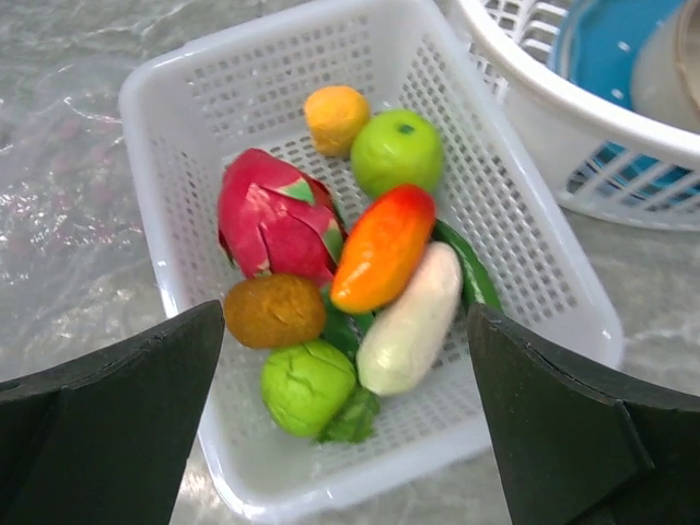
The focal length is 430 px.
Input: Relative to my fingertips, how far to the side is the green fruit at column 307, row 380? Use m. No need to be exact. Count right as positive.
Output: -0.03
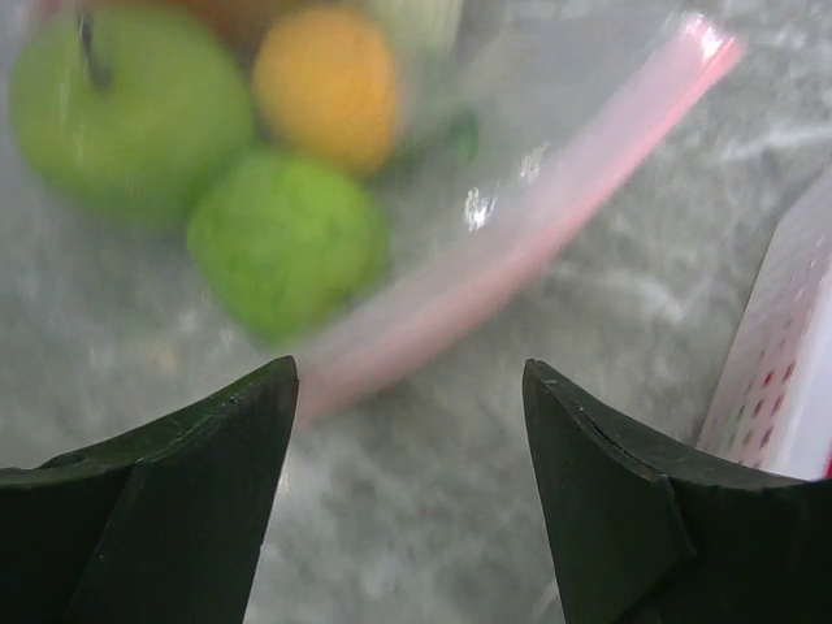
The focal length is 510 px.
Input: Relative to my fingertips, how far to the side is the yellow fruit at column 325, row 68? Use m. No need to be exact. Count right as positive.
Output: -0.03
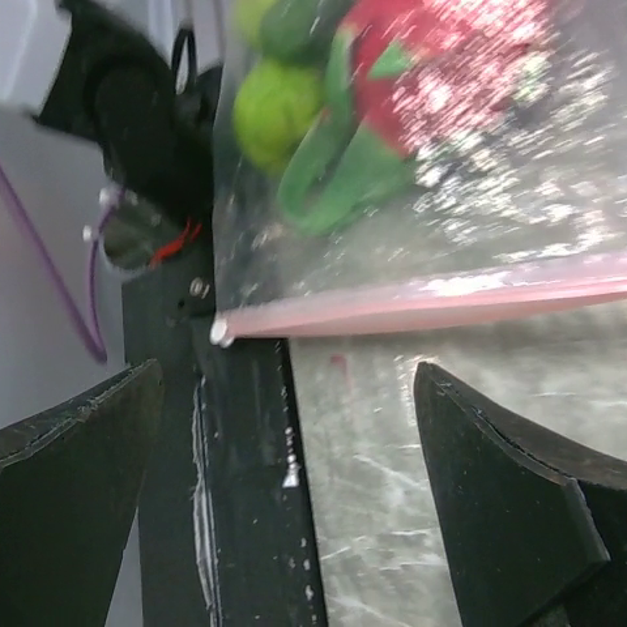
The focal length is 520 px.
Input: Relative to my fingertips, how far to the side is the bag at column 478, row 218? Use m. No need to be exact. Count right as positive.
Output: 0.10
